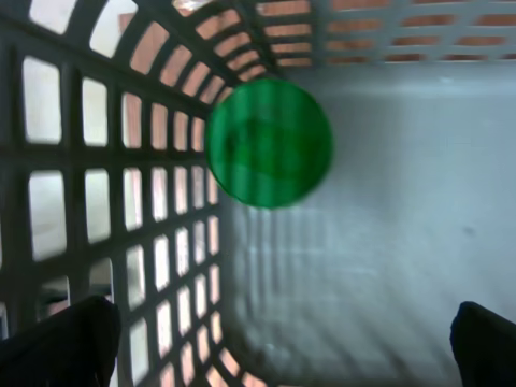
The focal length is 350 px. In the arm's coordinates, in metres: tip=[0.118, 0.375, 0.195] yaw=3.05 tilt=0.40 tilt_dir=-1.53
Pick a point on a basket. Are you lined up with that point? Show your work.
Basket: at (304, 295)
Where the gripper would land: (293, 223)
Gap right in the picture ≈ 0.009 m
Gap up in the picture ≈ -0.055 m
Picture right, in the arm's axes = (cos(yaw), sin(yaw)) = (cos(3.05), sin(3.05)) = (-0.996, 0.091)
Picture up, in the arm's axes = (-sin(yaw), cos(yaw)) = (-0.091, -0.996)
Move = gap right × picture right + gap up × picture up = 0.009 × (-0.996, 0.091) + (-0.055) × (-0.091, -0.996) = (-0.004, 0.056) m
Target = tip + move = (0.118, 0.375) + (-0.004, 0.056) = (0.114, 0.431) m
Length of the move = √((-0.004)² + 0.056²) = 0.056 m
Lined up (within 0.02 m)? 0.056 ≥ 0.02, so no
